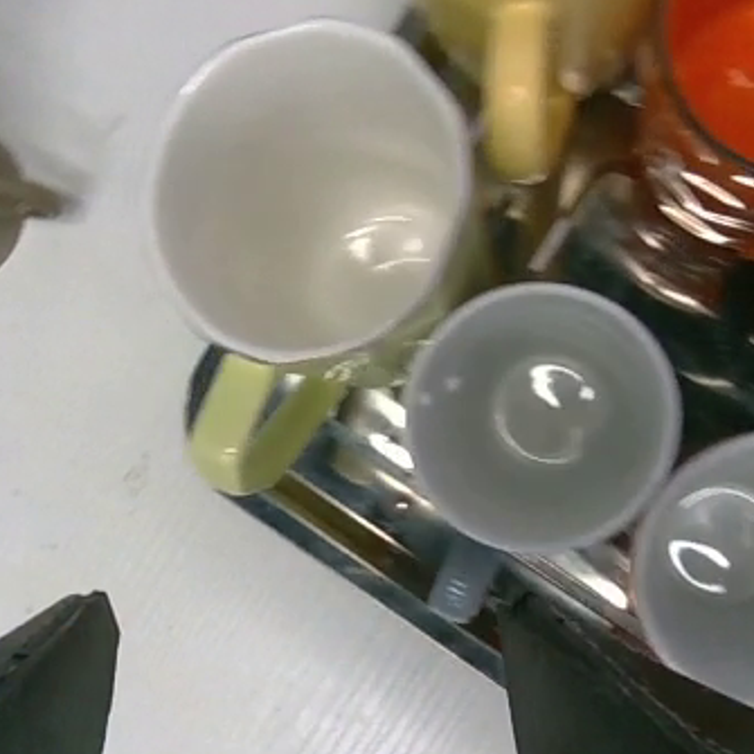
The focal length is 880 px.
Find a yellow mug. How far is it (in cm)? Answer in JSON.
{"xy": [316, 223], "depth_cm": 28.6}
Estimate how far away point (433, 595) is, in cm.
25.5
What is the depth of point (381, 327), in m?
0.205
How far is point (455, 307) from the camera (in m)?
0.232
